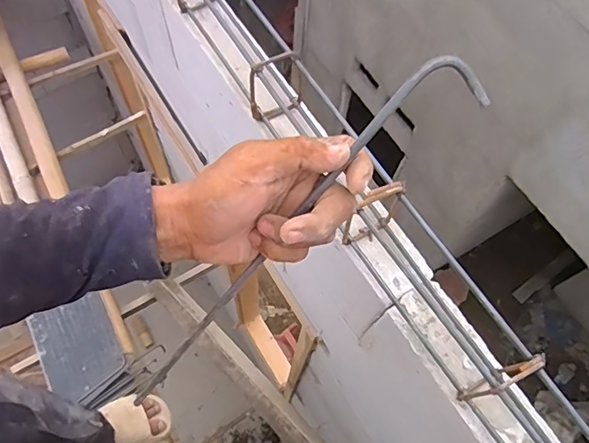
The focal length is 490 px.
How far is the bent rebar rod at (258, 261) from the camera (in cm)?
37.0
